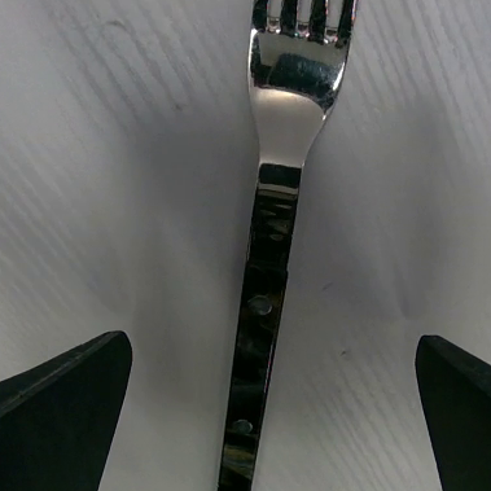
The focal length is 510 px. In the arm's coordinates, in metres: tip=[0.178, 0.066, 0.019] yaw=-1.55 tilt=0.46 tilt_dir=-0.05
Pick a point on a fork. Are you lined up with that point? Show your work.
Fork: pixel (298, 58)
Where the gripper would land: (272, 344)
Error right in the picture ≈ 0.008 m
Error up in the picture ≈ 0.077 m
Picture right, in the arm's axes = (cos(yaw), sin(yaw)) = (cos(-1.55), sin(-1.55)) = (0.021, -1.000)
Picture up, in the arm's axes = (-sin(yaw), cos(yaw)) = (1.000, 0.021)
Move = error right × picture right + error up × picture up = 0.008 × (0.021, -1.000) + 0.077 × (1.000, 0.021) = (0.077, -0.006) m
New position = tip + move = (0.178, 0.066) + (0.077, -0.006) = (0.255, 0.060) m
Length of the move = √(0.077² + (-0.006)²) = 0.077 m
Lined up (within 0.02 m)? 0.077 ≥ 0.02, so no
